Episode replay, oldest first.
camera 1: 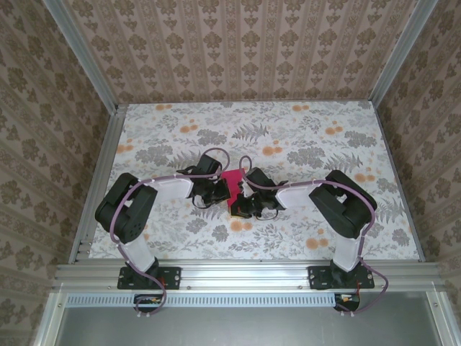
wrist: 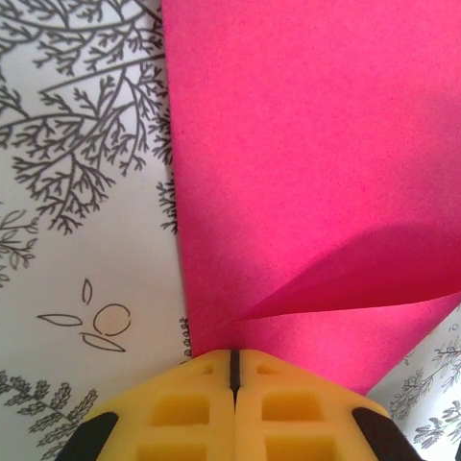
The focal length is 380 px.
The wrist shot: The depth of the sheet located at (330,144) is 8.8 cm.
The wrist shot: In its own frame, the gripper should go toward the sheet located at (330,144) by 2.2 cm to the right and 5.2 cm up.
